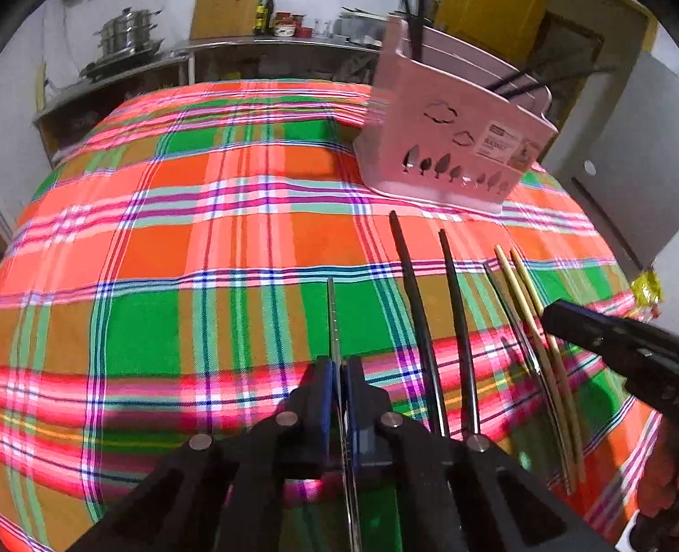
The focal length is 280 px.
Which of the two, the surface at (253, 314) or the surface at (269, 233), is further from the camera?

The surface at (269, 233).

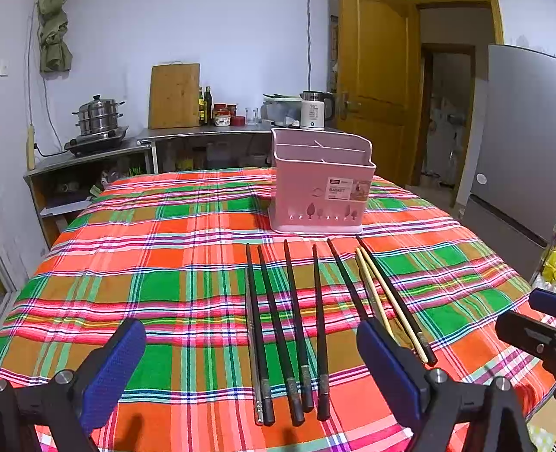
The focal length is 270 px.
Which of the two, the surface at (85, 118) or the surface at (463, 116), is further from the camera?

The surface at (463, 116).

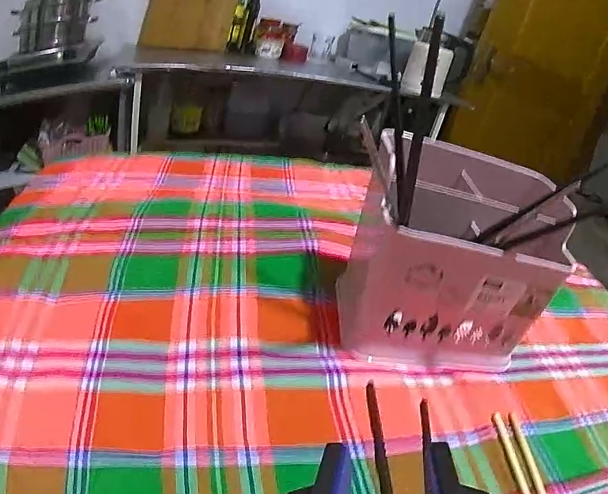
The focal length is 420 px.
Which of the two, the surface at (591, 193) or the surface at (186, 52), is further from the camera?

The surface at (591, 193).

